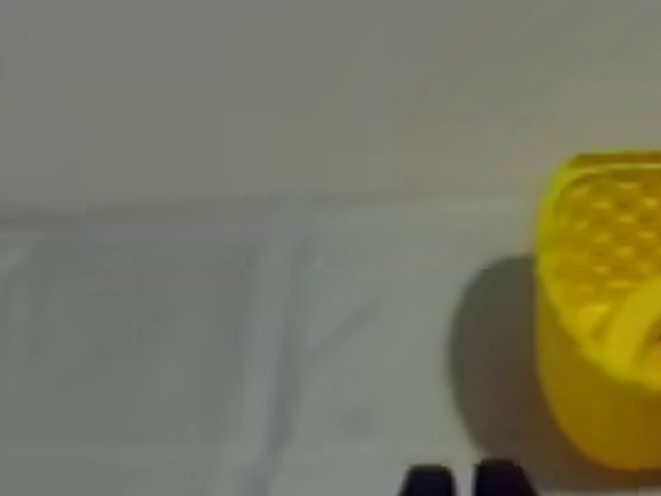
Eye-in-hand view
Prompt: I'm trying to tell which is farther from the camera, point (x=353, y=262) or point (x=600, y=366).
Response: For point (x=353, y=262) versus point (x=600, y=366), the deeper object is point (x=353, y=262).

Prompt: Need depth of point (x=432, y=201) from the camera. Measure in mm.
Response: The camera sees point (x=432, y=201) at a depth of 727 mm.

Prompt: What's the depth of point (x=435, y=151) in this frame (mm)?
Response: Point (x=435, y=151) appears at a camera distance of 713 mm.

Prompt: Tell me the distance from the camera to point (x=393, y=420). Measure in mm.
Response: Point (x=393, y=420) appears at a camera distance of 574 mm.

Prompt: Which one is farther, camera-wise: point (x=588, y=282) or point (x=452, y=196)?
Response: As for point (x=588, y=282) and point (x=452, y=196), the farther away is point (x=452, y=196).

Prompt: Distance of point (x=353, y=262) relative to point (x=432, y=201) (mm)?
Response: As the crow flies, point (x=432, y=201) to point (x=353, y=262) is 87 mm.

